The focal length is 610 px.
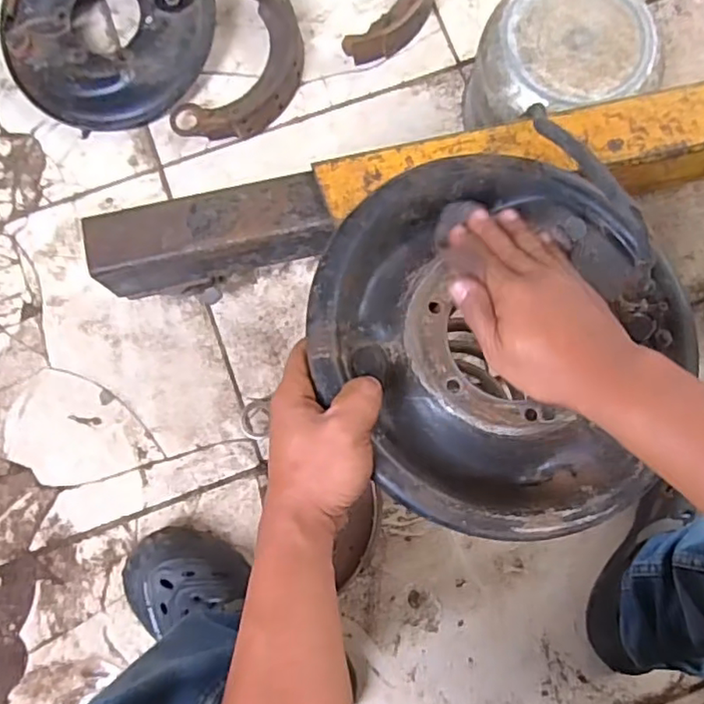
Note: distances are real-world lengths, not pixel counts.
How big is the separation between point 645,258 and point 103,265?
484mm

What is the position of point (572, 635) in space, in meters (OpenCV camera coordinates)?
(0.245, 0.316, 0.619)

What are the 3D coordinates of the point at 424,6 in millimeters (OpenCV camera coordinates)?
(98, -429, 815)

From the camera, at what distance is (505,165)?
1.469ft

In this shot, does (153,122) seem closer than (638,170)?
No

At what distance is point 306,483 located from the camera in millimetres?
351

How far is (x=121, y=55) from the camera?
33.22 inches

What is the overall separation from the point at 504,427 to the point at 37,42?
0.78 meters

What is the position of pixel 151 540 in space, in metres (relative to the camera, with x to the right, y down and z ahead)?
(-0.207, 0.202, 0.659)

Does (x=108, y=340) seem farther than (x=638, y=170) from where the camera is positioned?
Yes

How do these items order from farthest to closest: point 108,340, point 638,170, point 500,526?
point 108,340
point 638,170
point 500,526

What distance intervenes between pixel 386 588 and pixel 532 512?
1.119ft

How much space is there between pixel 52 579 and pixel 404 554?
0.40m

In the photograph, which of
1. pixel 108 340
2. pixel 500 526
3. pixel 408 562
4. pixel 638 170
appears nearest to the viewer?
pixel 500 526

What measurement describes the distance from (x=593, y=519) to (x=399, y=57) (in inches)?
26.27

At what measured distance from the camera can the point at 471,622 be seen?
0.64 m

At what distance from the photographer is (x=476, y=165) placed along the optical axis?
0.45 metres

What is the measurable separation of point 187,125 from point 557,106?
451 mm

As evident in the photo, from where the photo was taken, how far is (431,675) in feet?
2.06

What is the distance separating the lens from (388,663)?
635 millimetres

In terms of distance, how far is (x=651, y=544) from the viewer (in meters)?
0.52

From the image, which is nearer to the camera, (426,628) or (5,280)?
(426,628)

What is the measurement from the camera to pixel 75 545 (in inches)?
28.28
